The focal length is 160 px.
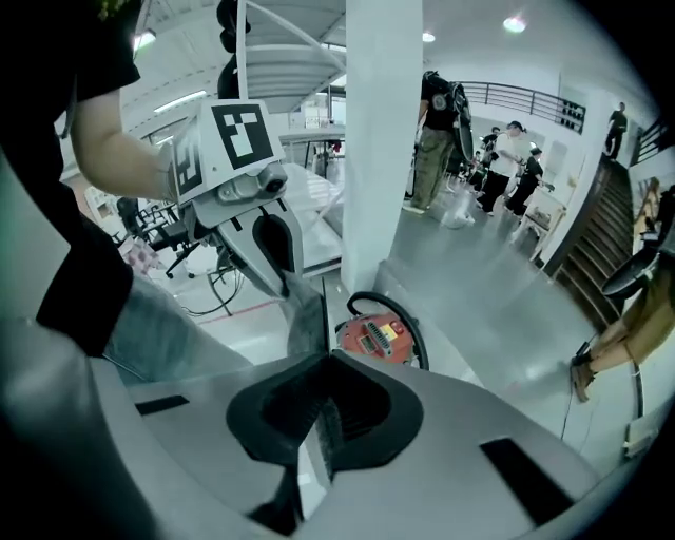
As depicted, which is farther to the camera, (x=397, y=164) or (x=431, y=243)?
(x=431, y=243)

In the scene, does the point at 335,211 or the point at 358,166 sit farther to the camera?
the point at 335,211

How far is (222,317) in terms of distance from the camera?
1.074 metres

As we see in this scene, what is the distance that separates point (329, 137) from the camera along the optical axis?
743 mm

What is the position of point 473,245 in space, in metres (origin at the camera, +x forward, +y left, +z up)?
(1.241, -1.293, 0.232)

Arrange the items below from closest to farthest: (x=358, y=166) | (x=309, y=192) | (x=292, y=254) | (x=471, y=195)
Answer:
(x=292, y=254) < (x=358, y=166) < (x=309, y=192) < (x=471, y=195)

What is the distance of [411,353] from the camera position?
0.556 metres

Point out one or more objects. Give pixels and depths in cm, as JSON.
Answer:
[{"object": "white pillar", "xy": [384, 138], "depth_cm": 55.0}]

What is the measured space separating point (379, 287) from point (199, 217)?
44.14 inches

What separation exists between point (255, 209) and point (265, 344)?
106.9 centimetres

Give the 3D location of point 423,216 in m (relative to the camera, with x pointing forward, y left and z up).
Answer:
(1.575, -0.945, 0.579)

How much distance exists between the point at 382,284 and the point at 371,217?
48.4cm

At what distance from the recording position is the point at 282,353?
3.045 ft

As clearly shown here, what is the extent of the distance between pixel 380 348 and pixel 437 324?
0.423 meters

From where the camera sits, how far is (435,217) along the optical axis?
157.7 centimetres

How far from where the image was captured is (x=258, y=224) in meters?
0.154

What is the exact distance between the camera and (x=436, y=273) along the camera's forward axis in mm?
979

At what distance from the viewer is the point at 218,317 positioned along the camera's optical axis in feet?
3.511
